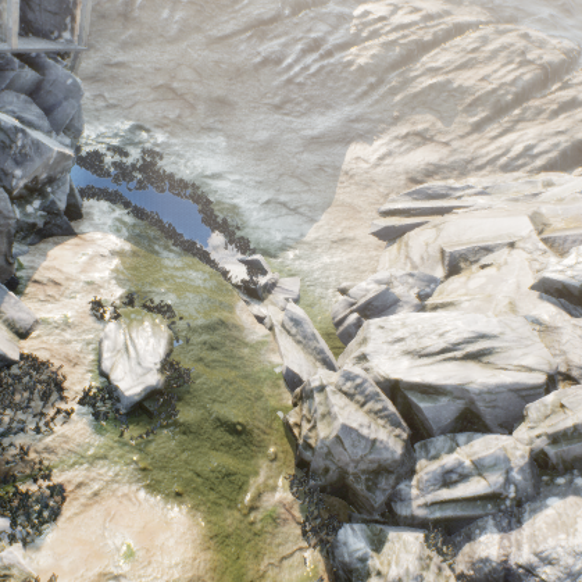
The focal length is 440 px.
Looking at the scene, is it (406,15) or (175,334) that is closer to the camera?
(175,334)

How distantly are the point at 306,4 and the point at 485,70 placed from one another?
1706 cm

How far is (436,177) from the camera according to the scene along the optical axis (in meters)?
30.9

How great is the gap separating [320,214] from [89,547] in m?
21.2

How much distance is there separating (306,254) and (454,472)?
13478mm

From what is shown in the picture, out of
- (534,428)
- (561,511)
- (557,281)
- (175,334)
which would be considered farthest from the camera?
(557,281)

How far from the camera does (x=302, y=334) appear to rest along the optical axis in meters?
18.3

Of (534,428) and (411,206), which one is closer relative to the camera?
(534,428)

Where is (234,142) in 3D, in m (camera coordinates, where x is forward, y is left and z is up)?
(30.00, 4.03, 10.33)

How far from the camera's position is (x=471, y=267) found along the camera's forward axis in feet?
69.1

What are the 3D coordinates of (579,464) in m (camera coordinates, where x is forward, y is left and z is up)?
(12.16, -7.21, -4.33)

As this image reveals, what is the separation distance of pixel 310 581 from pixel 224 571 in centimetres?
231

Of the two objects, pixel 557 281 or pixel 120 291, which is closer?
pixel 120 291

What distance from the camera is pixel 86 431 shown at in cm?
1087

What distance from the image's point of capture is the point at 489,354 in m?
15.6

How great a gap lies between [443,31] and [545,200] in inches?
963

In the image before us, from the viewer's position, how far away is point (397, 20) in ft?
136

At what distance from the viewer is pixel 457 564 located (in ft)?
38.0

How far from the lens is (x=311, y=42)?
3675cm

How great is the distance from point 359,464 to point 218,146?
75.7 feet

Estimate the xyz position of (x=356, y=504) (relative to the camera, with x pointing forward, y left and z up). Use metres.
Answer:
(13.55, -1.83, -6.20)

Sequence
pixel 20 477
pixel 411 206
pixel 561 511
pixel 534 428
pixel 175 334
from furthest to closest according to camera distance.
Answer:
pixel 411 206 → pixel 175 334 → pixel 534 428 → pixel 561 511 → pixel 20 477

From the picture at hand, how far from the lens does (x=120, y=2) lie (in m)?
33.0
